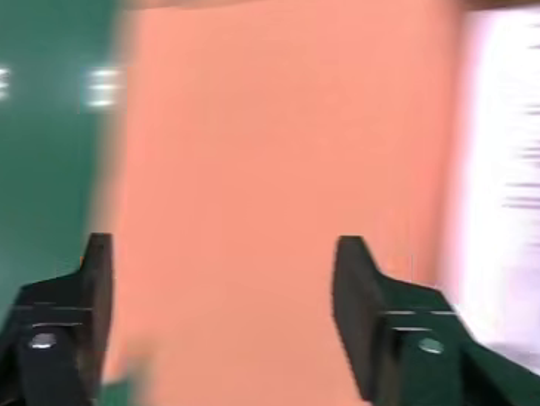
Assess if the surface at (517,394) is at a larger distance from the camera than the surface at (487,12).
No.
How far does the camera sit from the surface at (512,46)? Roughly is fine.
334 mm.
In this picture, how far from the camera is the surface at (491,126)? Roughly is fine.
337 mm.
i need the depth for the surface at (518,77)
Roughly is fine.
331 mm.
